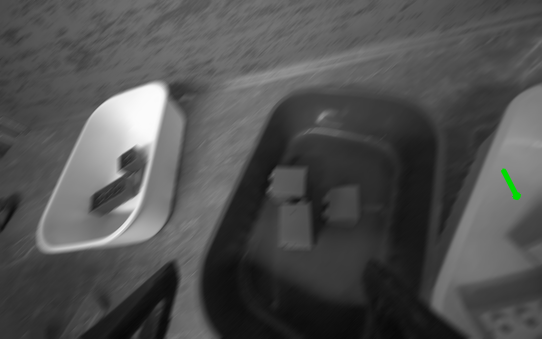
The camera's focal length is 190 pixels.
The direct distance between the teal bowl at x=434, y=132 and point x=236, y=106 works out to 27.5 centimetres.
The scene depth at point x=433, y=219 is 13.4 centimetres.
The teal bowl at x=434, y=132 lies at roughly 16.2 centimetres from the camera.
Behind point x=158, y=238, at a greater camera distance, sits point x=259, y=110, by 5.1 centimetres.
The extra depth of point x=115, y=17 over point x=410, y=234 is 13.2 centimetres.
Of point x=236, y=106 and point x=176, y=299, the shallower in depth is point x=176, y=299.
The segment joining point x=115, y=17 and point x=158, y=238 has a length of 32.1 centimetres.
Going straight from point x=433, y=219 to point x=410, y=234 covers 3.1 centimetres.
